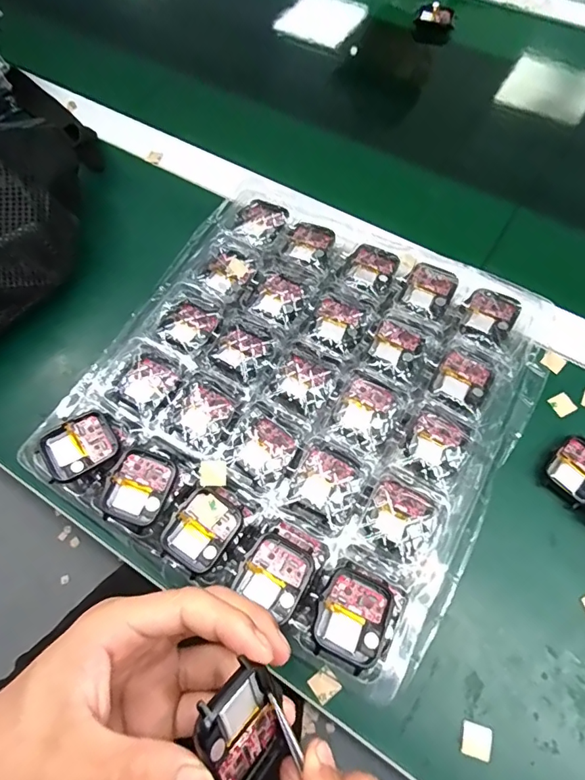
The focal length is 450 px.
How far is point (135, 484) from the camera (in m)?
0.276
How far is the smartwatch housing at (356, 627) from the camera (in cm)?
24.6
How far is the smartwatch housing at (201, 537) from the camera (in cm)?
27.1
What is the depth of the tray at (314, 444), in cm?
32.5
